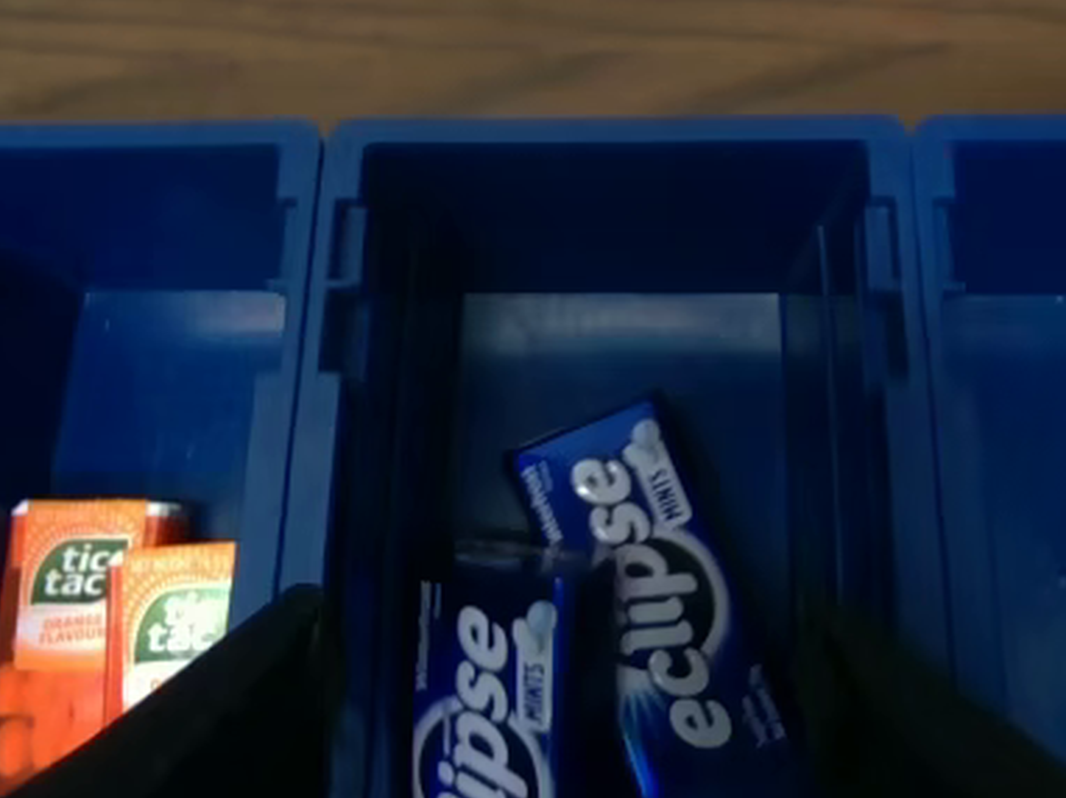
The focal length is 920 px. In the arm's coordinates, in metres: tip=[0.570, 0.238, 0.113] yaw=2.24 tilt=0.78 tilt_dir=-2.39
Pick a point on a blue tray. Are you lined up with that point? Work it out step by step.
Blue tray: at (615, 135)
Where the gripper would land if lowered vertically: (617, 585)
Gap right in the picture: about 0.000 m
Gap up in the picture: about 0.076 m
Picture right, in the arm's axes = (cos(yaw), sin(yaw)) = (cos(2.24), sin(2.24)) = (-0.620, 0.784)
Picture up, in the arm's axes = (-sin(yaw), cos(yaw)) = (-0.784, -0.620)
Move = gap right * picture right + gap up * picture up = 0.000 * (-0.620, 0.784) + 0.076 * (-0.784, -0.620) = (-0.060, -0.047) m
Goal = tip + move = (0.570, 0.238) + (-0.060, -0.047) = (0.510, 0.191) m
Distance to move = sqrt((-0.060)^2 + (-0.047)^2) = 0.076 m
Lined up (within 0.02 m)? 0.076 >= 0.02, so no
